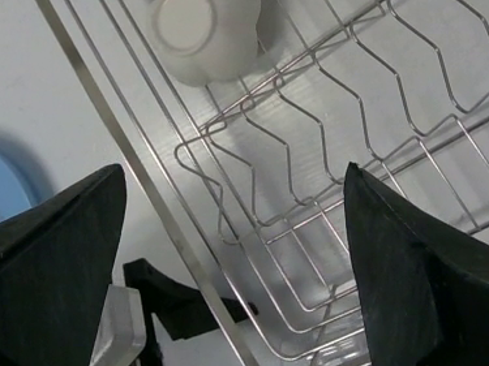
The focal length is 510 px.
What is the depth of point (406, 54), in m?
0.381
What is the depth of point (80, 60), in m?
0.380
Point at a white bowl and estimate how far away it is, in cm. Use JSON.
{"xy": [201, 29], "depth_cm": 37.3}
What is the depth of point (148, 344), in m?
0.356
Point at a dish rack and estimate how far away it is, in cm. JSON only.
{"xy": [479, 70], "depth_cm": 36.2}
